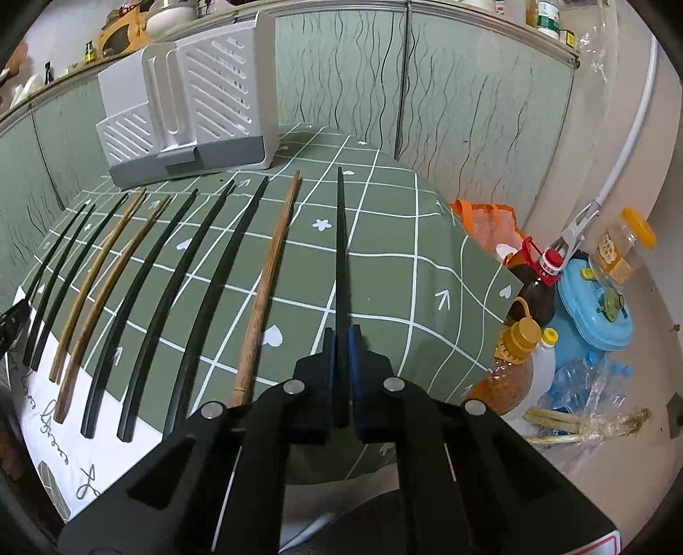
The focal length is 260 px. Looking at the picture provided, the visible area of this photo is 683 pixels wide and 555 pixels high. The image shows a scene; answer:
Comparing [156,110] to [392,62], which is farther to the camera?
[392,62]

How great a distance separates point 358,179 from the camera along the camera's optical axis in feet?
0.834

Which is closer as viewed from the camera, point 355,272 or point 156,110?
point 355,272

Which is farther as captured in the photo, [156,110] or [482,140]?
[482,140]

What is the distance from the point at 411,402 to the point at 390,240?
131 mm

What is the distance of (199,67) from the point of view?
0.171 m

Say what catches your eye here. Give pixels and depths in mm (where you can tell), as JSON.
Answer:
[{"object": "brown wooden chopstick", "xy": [269, 282], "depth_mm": 157}, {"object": "blue container", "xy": [596, 316]}]

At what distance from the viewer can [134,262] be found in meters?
0.167

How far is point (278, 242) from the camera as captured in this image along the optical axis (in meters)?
0.179

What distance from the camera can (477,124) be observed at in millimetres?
499

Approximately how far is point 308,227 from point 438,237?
98 mm

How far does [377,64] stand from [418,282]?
0.584 m

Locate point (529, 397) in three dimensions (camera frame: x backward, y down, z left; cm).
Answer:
(-37.1, 24.5, -37.5)

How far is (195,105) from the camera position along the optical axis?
8.01 inches

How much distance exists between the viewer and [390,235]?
0.189 m

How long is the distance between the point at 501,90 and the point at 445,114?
165 mm

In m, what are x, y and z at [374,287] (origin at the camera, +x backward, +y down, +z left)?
(-0.157, 0.009, -0.022)

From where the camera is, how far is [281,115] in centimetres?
61.5
